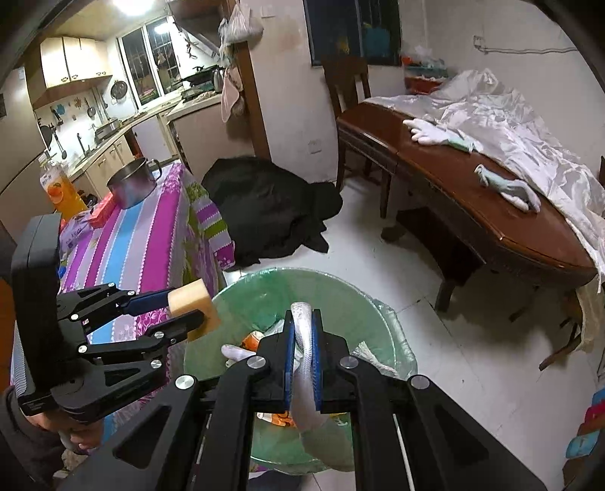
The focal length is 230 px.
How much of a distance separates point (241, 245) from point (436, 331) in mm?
1069

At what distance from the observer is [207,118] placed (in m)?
1.272

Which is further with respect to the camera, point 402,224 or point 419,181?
point 402,224

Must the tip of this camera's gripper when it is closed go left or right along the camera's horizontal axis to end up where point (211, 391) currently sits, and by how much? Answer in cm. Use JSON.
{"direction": "left", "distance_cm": 3.1}

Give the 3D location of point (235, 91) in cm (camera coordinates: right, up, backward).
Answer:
(-38.5, 97.6, -106.0)

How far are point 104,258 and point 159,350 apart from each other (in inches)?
17.27

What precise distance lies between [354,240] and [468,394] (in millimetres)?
1015

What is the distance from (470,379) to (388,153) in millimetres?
967

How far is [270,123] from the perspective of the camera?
1.240 metres

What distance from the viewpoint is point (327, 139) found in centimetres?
144.3

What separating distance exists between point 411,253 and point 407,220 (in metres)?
0.203

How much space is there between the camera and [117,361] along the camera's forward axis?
0.106 meters

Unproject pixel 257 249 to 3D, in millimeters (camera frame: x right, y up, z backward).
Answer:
(-239, 45, -1248)

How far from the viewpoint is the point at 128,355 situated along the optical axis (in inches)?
4.39

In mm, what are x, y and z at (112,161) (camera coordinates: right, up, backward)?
(-1790, 912, -1507)

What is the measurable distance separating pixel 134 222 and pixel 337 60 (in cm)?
136.3

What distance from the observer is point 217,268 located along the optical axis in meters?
0.689

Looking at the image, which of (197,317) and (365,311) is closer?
(197,317)

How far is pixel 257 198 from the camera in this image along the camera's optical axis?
4.149 ft

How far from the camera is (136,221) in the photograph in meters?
0.451

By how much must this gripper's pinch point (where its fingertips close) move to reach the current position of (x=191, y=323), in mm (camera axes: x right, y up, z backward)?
(-93, -18, -43)

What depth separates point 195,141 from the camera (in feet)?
4.470

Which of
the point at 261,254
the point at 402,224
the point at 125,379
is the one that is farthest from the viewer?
the point at 261,254

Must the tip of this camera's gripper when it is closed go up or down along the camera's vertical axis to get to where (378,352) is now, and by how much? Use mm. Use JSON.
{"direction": "down", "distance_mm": 70}

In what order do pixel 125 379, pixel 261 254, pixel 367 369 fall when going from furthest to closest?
pixel 261 254
pixel 125 379
pixel 367 369

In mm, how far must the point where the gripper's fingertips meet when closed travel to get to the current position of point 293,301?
218
